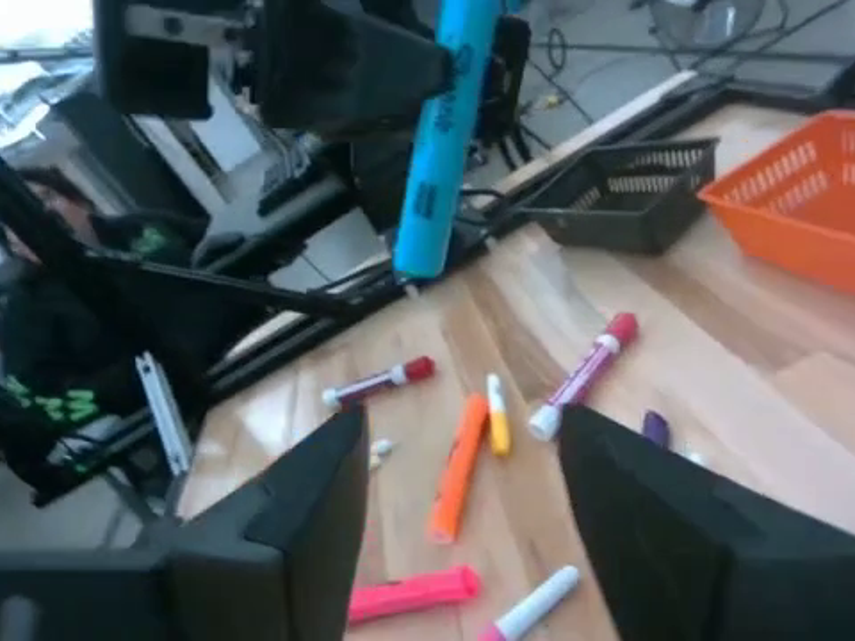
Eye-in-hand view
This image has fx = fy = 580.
**Question:** Sorting objects by depth in ascending order, with depth measured from the camera, which comes last, the light blue marker at 439,193 or the pink marker at 617,335?
**Answer:** The pink marker

**Question:** If the light blue marker at 439,193 were moved slightly rightward in the frame, would it get farther from the pink marker at 617,335 in the image?
**Answer:** No

**Question:** Hit the pink marker at 617,335 sideways toward the nearest side edge of the frame. Which way is that, right or left?
**Answer:** Right

**Question:** Trimming the image upward from its lower edge, which of the pink marker at 617,335 or the light blue marker at 439,193 is the last to be trimmed off?
**Answer:** The light blue marker

